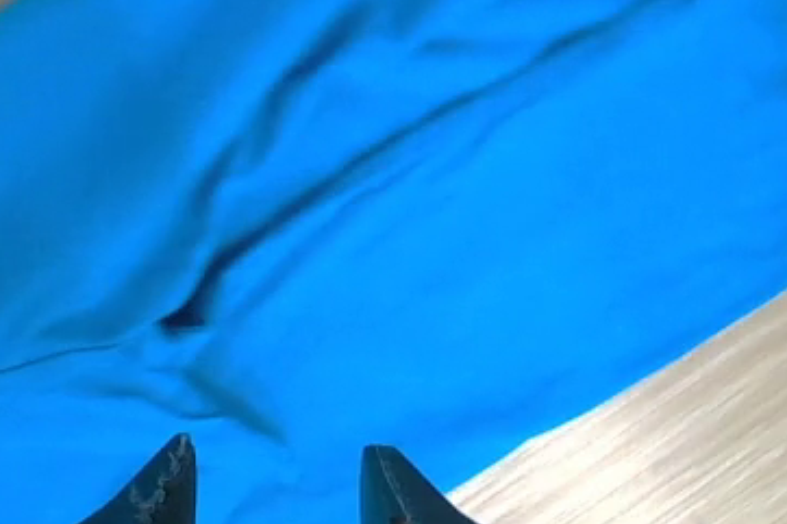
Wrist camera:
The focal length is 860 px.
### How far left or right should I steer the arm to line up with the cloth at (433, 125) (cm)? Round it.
Something like 4 cm right.

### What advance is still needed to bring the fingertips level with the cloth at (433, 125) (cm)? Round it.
13 cm more.

